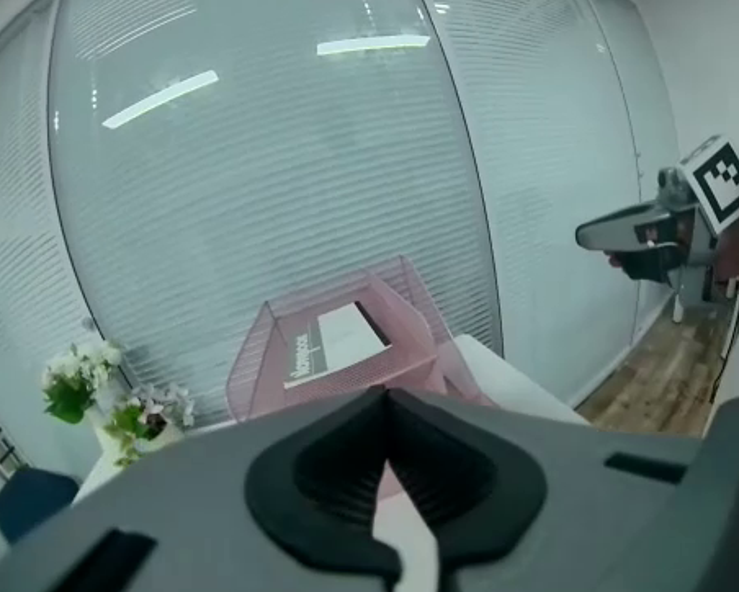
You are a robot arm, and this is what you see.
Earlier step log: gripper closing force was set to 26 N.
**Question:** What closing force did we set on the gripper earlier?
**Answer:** 26 N

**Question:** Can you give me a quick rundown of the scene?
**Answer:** A dark gripper is in the foreground, facing a white table with a pink mesh tray and some potted flowers on it. Behind the table is a glass partition with blinds and reflected ceiling lights. On the right, another gripper device with a black-and-white marker is held above a wood-look floor.

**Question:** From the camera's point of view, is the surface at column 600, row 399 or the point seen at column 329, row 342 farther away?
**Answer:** The surface at column 600, row 399

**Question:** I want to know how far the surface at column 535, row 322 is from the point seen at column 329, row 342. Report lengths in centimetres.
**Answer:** 79.0cm

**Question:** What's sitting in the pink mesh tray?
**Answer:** A flat white item with printed lettering

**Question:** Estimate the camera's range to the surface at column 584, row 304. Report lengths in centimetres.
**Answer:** 86.4cm

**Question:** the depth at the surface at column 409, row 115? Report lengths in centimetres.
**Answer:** 51.8cm

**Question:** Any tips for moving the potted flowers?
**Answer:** Grip the pot, not the blooms, and keep it upright

